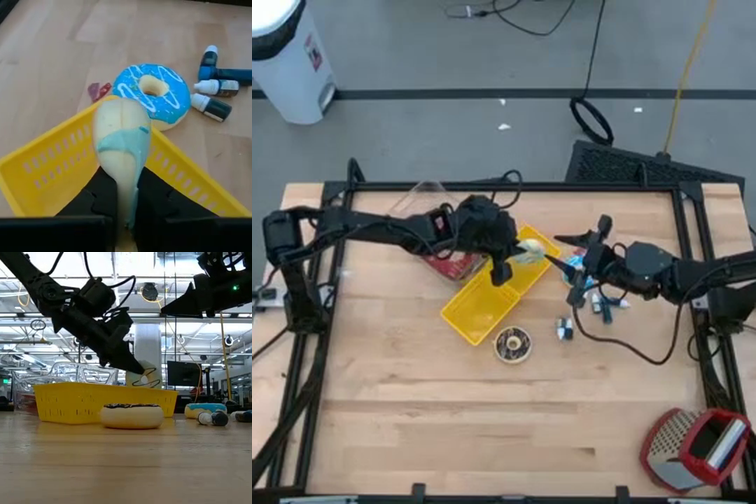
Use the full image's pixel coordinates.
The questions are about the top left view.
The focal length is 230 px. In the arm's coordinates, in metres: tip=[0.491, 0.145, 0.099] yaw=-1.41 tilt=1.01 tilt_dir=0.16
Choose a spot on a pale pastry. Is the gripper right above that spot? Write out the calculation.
Pale pastry: at (122, 143)
Going straight down, the gripper lands at: (119, 168)
Gap right in the image ≈ -0.002 m
Gap up in the image ≈ -0.004 m
Image right, in the arm's axes = (cos(yaw), sin(yaw)) = (cos(-1.41), sin(-1.41)) = (0.160, -0.987)
Image up, in the arm's axes = (-sin(yaw), cos(yaw)) = (0.987, 0.160)
Move = gap right × image right + gap up × image up = -0.002 × (0.160, -0.987) + (-0.004) × (0.987, 0.160) = (-0.004, 0.001) m
Goal = tip + move = (0.491, 0.145) + (-0.004, 0.001) = (0.487, 0.146) m
Length of the move = √((-0.004)² + 0.001²) = 0.004 m
Lined up (within 0.02 m)? 0.004 < 0.02, so yes
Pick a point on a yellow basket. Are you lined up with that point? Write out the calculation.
Yellow basket: at (40, 174)
Going straight down, the gripper lands at: (119, 168)
Gap right in the image ≈ -0.057 m
Gap up in the image ≈ 0.030 m (measured in the arm's xy plane; from this camera angle, the point appears below the landing spot)
Image right, in the arm's axes = (cos(yaw), sin(yaw)) = (cos(-1.41), sin(-1.41)) = (0.160, -0.987)
Image up, in the arm's axes = (-sin(yaw), cos(yaw)) = (0.987, 0.160)
Move = gap right × image right + gap up × image up = -0.057 × (0.160, -0.987) + 0.030 × (0.987, 0.160) = (0.020, 0.061) m
Goal = tip + move = (0.491, 0.145) + (0.020, 0.061) = (0.511, 0.206) m
Length of the move = √(0.020² + 0.061²) = 0.064 m
Lined up (within 0.02 m)? 0.064 ≥ 0.02, so no
